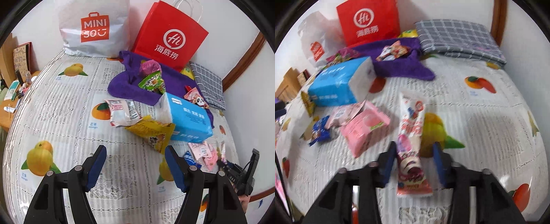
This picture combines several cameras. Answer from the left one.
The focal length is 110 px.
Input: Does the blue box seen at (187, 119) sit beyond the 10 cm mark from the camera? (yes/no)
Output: yes
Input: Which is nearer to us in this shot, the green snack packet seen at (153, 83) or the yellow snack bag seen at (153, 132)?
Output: yellow snack bag
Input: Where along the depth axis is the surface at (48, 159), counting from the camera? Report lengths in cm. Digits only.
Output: 12.0
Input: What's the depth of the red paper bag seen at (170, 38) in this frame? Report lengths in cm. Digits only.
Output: 27.6
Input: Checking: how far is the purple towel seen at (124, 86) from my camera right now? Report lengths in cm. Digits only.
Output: 22.2
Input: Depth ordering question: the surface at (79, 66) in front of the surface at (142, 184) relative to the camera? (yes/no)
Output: no
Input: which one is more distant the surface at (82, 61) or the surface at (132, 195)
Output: surface at (82, 61)
